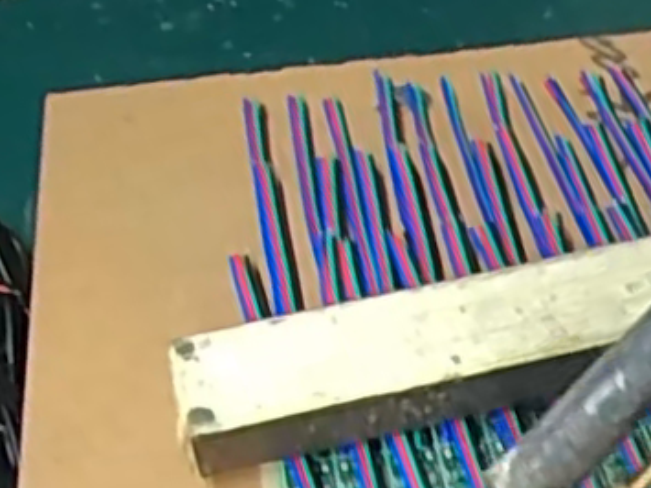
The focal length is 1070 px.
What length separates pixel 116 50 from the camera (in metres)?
0.42

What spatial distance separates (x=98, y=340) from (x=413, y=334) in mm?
85

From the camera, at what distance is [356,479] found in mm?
249

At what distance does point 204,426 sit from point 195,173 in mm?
111

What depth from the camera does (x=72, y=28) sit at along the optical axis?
428 millimetres

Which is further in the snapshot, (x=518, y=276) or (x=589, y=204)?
(x=589, y=204)

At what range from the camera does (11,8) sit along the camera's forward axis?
442 millimetres

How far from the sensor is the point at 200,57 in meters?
0.42

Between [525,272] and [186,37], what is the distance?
218 mm

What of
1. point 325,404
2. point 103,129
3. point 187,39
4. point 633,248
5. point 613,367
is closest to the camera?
point 613,367

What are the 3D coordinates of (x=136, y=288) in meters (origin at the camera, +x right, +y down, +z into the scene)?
(-0.052, 0.012, 0.295)

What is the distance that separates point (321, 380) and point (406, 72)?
0.15 metres

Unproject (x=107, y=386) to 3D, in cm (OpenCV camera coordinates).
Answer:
(-5.4, 3.5, 26.8)

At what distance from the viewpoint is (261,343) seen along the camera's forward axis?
24.7cm

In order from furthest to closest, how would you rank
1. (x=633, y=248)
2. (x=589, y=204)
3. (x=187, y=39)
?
(x=187, y=39) > (x=589, y=204) > (x=633, y=248)

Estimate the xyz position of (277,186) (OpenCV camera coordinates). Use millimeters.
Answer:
(-14, -17, 322)

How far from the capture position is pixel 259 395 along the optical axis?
0.24 meters

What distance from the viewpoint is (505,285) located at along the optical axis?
25.7 centimetres

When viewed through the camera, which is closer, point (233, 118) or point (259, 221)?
point (259, 221)

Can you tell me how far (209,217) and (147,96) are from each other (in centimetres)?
6.1

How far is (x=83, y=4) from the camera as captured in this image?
0.44 m

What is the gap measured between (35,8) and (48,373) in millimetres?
223

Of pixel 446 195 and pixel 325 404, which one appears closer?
pixel 325 404
